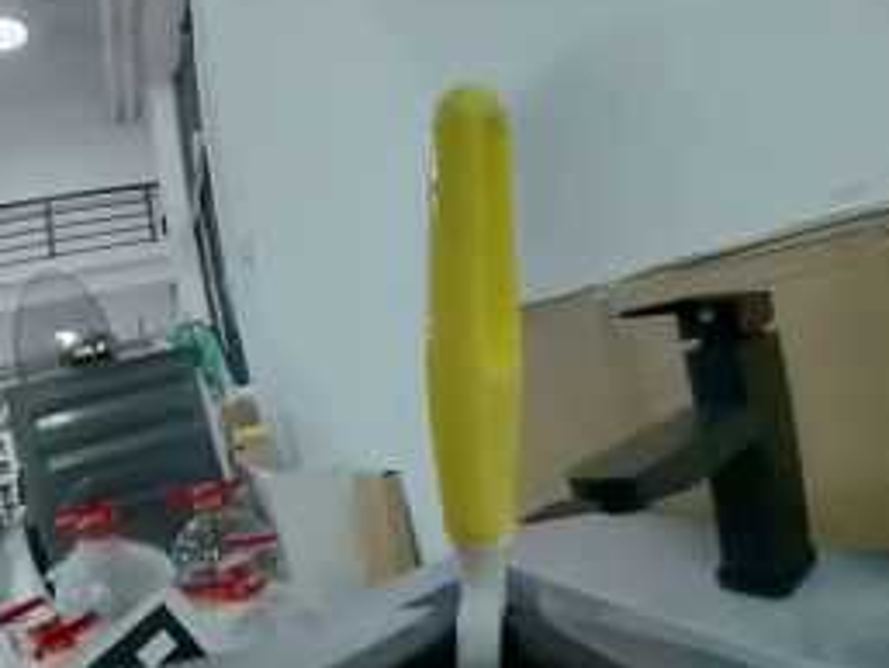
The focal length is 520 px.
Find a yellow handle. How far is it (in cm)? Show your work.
Position in the image: (479, 295)
Opposite edges: (430, 316), (517, 316)
Span in the image = 517 - 430 = 87 px
Physical span: about 1.7 cm
Distance = focal length * physical span / span in the image = 520 * 1.7 / 87 = 10.2 cm
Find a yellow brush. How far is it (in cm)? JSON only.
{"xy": [472, 382], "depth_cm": 10.2}
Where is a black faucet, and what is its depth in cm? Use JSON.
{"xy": [731, 437], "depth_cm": 23.9}
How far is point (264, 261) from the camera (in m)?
1.585
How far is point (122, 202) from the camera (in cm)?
517.0
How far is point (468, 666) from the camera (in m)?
0.096
